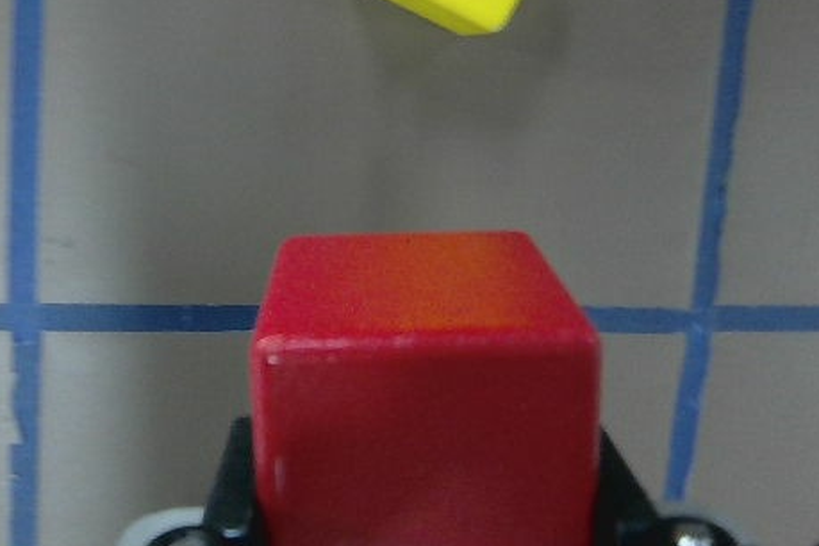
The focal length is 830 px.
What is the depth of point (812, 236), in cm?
30.3
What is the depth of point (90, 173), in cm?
28.3
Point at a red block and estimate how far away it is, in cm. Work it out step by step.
Location: (427, 364)
Opposite edges: (254, 410), (596, 410)
Apparent size = 596 − 254 = 342 px
Physical size ≈ 4.6 cm
Distance from the camera = focal length × physical size ÷ apparent size = 830 × 4.6 ÷ 342 = 11.2 cm
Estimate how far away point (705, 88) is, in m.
0.294
